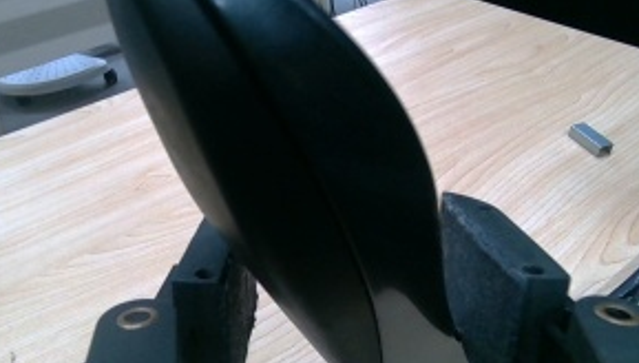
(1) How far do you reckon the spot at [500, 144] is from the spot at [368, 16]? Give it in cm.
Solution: Approx. 32.3 cm.
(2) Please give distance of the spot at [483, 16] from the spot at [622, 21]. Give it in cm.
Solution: Approx. 54.6 cm.
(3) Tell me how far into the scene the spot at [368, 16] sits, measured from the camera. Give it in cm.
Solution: Approx. 65.9 cm.
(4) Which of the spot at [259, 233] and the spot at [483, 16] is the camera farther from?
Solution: The spot at [483, 16].
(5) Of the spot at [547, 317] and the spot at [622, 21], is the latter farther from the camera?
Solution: Yep.
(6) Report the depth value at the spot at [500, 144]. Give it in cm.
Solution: Approx. 41.4 cm.
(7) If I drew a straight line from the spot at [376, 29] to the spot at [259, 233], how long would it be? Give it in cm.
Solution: Approx. 60.2 cm.
